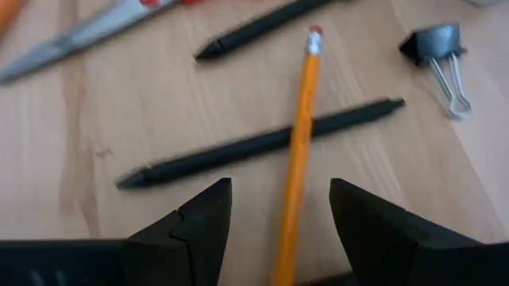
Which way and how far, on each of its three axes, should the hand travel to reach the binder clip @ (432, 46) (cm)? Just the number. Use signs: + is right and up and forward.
[+9.2, +5.7, +6.3]
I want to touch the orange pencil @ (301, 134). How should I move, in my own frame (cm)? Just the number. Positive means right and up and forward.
[+1.0, +1.8, +1.6]
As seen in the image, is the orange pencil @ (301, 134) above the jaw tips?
yes
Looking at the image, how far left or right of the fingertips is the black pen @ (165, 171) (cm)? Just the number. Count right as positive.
-5.0
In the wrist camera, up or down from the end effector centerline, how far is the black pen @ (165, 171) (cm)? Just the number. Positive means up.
+0.5
